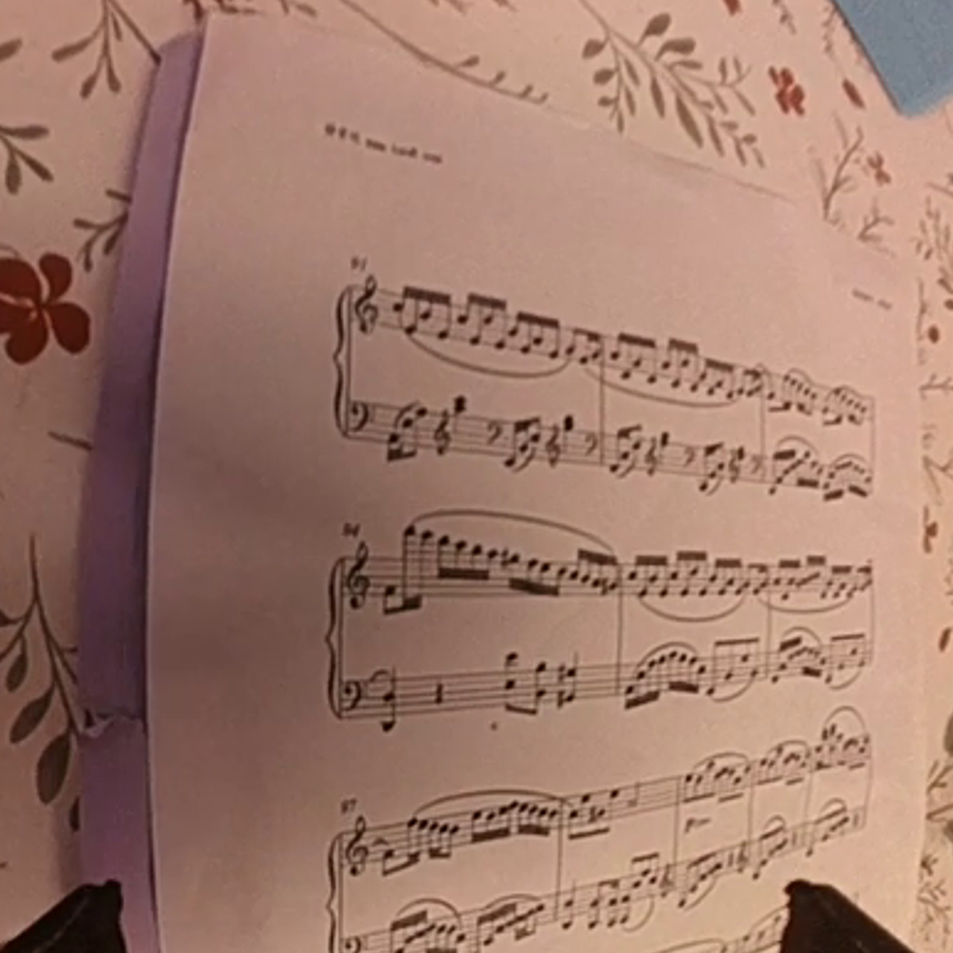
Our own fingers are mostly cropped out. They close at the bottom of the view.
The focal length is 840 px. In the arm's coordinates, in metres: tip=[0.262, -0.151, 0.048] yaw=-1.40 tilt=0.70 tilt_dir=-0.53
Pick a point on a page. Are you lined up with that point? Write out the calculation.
Page: pixel (534, 650)
Spot straight below the gripper: (322, 838)
Error right in the image ≈ 0.043 m
Error up in the image ≈ 0.031 m
Image right, in the arm's axes = (cos(yaw), sin(yaw)) = (cos(-1.40), sin(-1.40)) = (0.170, -0.985)
Image up, in the arm's axes = (-sin(yaw), cos(yaw)) = (0.985, 0.170)
Move = error right · image right + error up · image up = 0.043 · (0.170, -0.985) + 0.031 · (0.985, 0.170) = (0.038, -0.037) m
Target = tip + move = (0.262, -0.151) + (0.038, -0.037) = (0.300, -0.188) m
Distance to move = √(0.038² + (-0.037)²) = 0.053 m
Lined up (within 0.02 m)? 0.053 ≥ 0.02, so no
